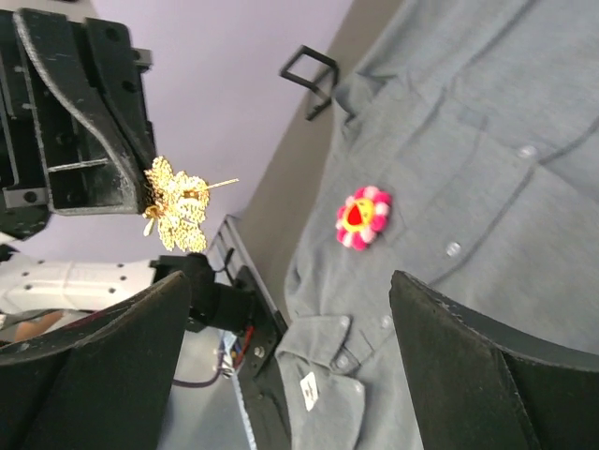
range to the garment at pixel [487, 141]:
29.9 cm.
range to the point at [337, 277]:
40.2 cm.
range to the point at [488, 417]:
7.5 cm.
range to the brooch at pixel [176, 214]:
14.2 cm.
